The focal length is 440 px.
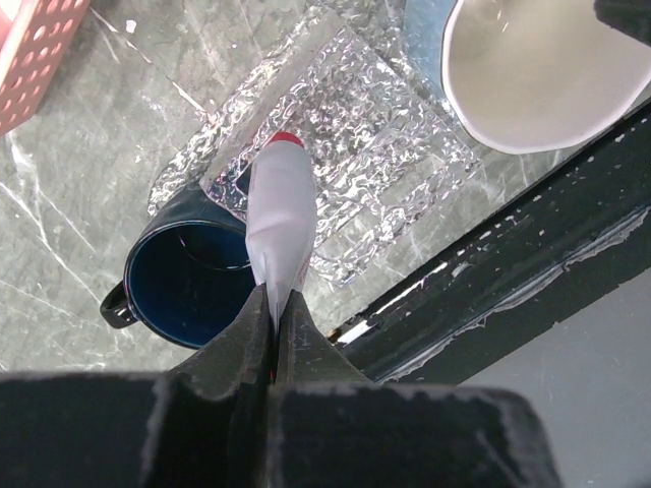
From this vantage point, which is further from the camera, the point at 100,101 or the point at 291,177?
the point at 100,101

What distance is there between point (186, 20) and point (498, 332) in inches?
13.03

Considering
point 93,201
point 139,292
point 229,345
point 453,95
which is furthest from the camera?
point 93,201

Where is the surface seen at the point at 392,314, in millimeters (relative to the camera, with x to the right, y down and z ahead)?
(55, 59, 368)

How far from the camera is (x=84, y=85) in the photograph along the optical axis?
0.868ft

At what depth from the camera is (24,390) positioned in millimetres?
32

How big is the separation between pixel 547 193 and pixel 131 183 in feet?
0.96

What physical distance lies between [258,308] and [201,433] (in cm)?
7.5

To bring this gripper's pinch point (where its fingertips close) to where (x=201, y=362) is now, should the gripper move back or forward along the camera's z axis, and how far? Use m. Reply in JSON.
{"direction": "back", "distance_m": 0.066}

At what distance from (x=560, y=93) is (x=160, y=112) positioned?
22.3 cm

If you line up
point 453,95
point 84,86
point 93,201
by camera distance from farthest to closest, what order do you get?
1. point 93,201
2. point 84,86
3. point 453,95

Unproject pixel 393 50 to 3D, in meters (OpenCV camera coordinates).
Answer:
(0.040, -0.116, 0.265)

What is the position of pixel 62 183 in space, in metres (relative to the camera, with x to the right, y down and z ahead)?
(-0.184, -0.042, 0.296)

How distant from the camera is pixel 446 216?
0.32 metres

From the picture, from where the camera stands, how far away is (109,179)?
0.972 feet

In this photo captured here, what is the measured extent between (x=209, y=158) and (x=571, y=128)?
21.0 centimetres

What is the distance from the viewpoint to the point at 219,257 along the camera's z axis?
0.32 m

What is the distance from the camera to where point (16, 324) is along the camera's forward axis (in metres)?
0.36

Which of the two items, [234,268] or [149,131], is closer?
[149,131]

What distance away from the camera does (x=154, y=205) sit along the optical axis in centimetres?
30.8

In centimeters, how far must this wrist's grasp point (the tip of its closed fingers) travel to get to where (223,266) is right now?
18.2

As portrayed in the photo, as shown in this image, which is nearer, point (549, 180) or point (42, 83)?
point (42, 83)

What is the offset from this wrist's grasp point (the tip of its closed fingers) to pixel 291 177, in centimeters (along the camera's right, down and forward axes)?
(0.0, -4.6, 3.6)

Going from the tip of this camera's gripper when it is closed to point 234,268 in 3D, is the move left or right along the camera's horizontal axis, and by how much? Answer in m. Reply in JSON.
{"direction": "left", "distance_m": 0.053}

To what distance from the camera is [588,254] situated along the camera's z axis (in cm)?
34.1

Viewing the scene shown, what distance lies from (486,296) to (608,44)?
0.22 m

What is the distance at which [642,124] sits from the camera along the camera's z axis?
0.29 m
